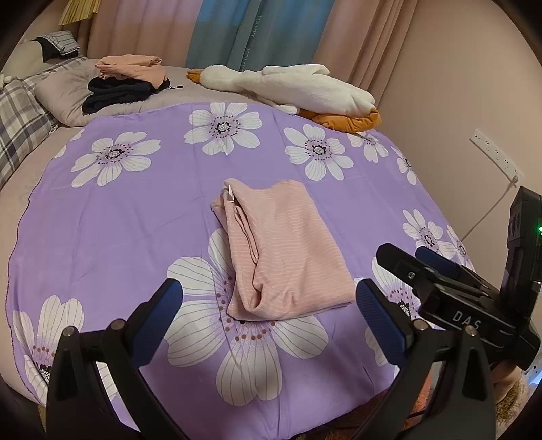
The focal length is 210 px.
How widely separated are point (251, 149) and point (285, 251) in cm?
32.9

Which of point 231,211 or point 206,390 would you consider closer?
point 206,390

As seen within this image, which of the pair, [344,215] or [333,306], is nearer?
[333,306]

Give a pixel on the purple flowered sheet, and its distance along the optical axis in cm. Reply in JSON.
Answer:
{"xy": [112, 234], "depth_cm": 25.7}

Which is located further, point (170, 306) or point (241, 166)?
point (241, 166)

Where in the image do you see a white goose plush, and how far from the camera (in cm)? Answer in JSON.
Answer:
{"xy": [291, 85], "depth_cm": 61.8}

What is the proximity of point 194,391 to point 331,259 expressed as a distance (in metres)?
0.263

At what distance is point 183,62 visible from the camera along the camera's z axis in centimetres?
94.8

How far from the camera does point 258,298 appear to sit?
0.753 feet

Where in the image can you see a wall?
(457, 102)

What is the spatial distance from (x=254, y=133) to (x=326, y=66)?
106.6 centimetres

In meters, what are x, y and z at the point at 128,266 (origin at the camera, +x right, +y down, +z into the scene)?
(-0.197, 0.064, 0.234)

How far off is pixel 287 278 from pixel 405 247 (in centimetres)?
35.0

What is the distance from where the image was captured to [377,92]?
1.289 meters

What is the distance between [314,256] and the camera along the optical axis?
32.1cm

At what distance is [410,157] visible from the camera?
3.885 feet

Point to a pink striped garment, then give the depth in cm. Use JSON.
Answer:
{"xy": [281, 250], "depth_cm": 30.7}

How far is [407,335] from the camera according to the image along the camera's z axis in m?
0.059

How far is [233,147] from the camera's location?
1.690 ft

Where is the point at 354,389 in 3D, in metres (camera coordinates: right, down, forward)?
(0.110, 0.223, 0.190)

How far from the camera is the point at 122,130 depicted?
45.7 centimetres
